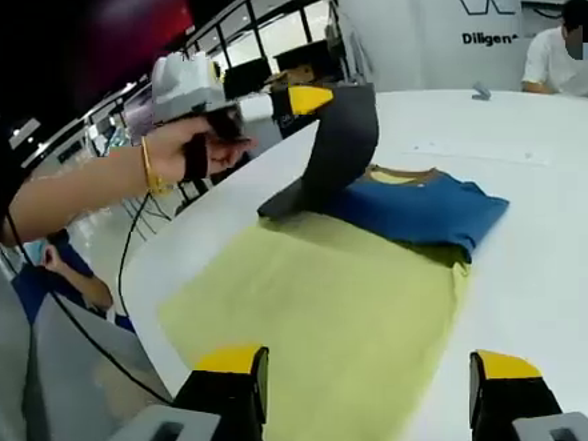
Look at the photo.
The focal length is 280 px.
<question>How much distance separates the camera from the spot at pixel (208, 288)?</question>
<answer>About 0.382 m.</answer>
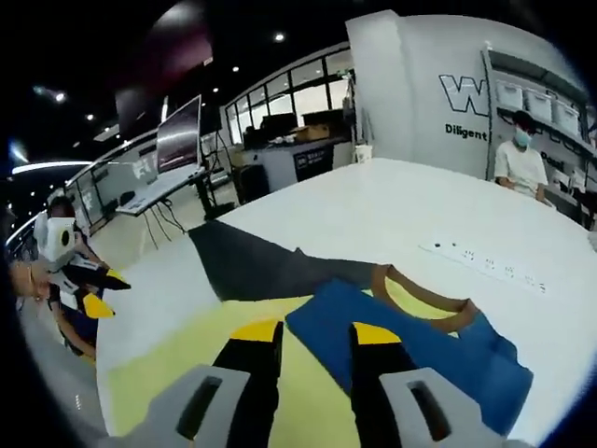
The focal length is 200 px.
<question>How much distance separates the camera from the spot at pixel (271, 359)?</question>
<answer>About 0.069 m.</answer>
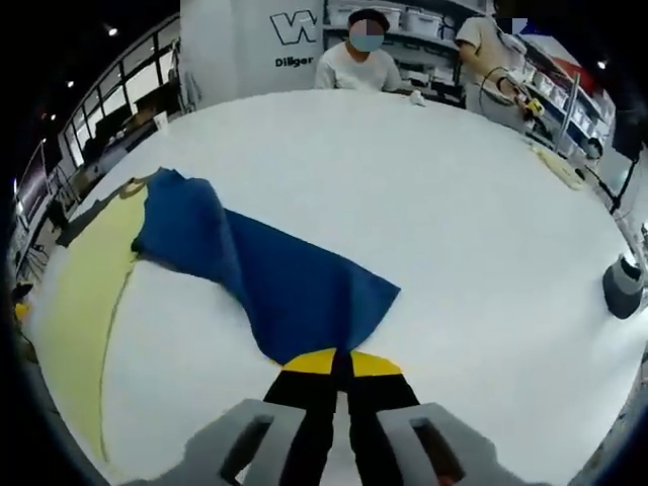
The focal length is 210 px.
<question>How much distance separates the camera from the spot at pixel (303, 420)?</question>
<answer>About 0.052 m.</answer>
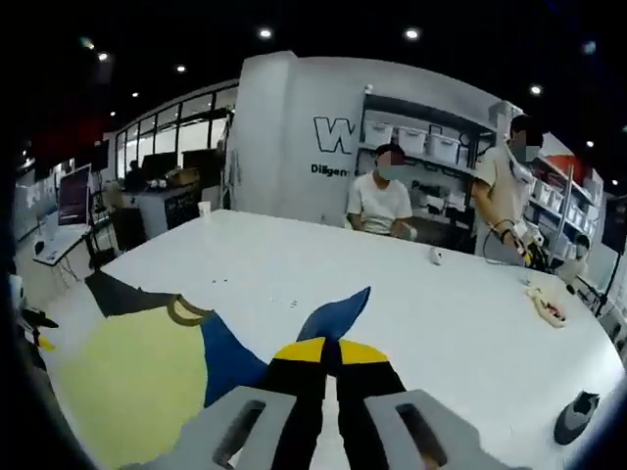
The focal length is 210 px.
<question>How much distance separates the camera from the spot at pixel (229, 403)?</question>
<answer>About 0.048 m.</answer>
